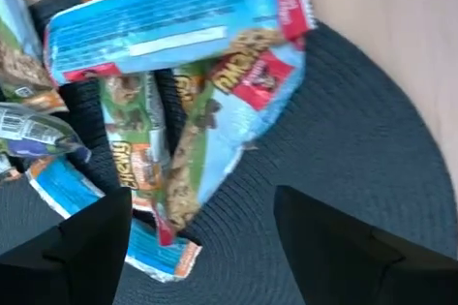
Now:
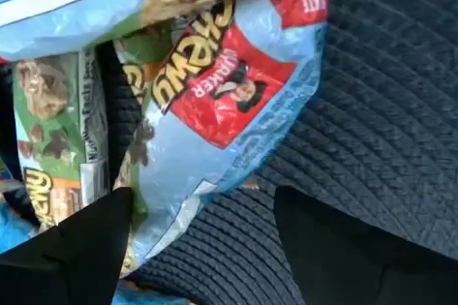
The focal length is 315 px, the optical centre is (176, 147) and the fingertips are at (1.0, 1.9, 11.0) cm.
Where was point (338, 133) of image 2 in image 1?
[294, 108]
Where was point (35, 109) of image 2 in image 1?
[116, 99]
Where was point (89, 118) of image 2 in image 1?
[151, 101]
